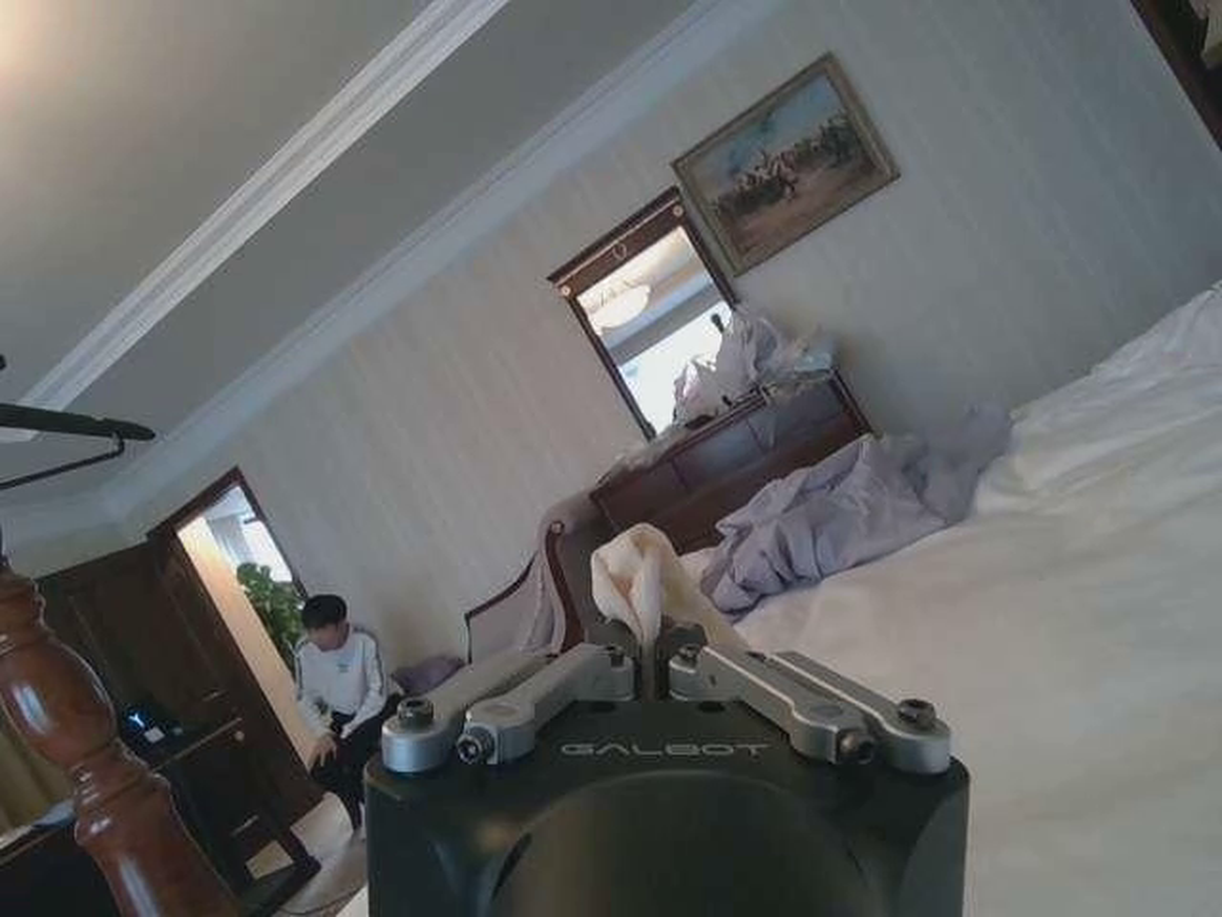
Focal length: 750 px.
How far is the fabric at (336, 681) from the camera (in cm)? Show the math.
Actual size ≈ 43.3 cm
Edges: (299, 690), (383, 671)
Apparent size = √((383 - 299)² + (690 - 671)²) = 86 px
Depth = focal length · actual size / apparent size = 750 · 43.3 / 86 = 377.6 cm
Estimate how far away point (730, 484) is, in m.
3.086
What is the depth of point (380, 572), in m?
4.300
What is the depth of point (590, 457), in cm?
378.5
